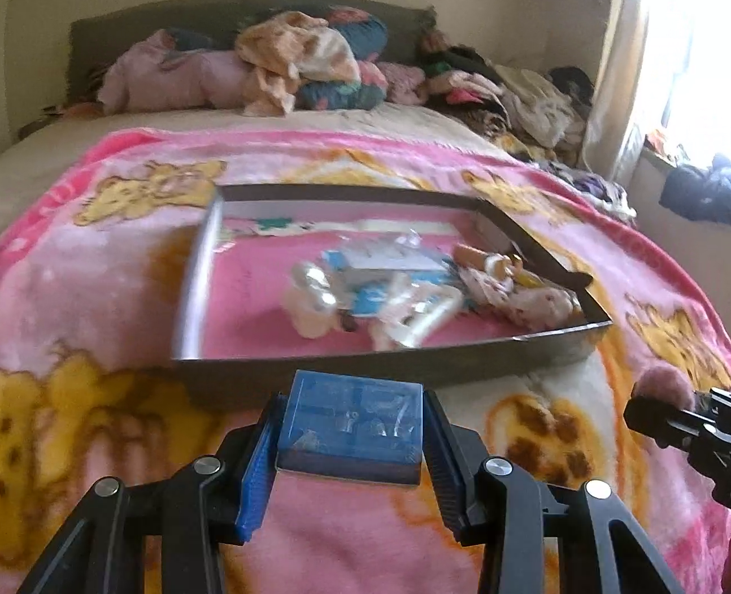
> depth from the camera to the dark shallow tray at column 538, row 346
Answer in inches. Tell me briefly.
Depth: 7.9in.
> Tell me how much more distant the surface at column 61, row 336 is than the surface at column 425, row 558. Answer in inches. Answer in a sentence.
It's 2.1in deeper.
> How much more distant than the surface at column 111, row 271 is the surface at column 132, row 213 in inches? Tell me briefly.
About 3.5in.
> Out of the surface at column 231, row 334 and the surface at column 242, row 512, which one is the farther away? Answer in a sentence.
The surface at column 231, row 334 is the more distant one.
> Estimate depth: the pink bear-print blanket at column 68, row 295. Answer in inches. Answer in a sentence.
I'd estimate 8.0in.
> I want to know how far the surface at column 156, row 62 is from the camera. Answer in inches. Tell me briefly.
About 37.0in from the camera.
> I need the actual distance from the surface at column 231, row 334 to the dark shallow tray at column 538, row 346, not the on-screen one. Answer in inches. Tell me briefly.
About 7.7in.
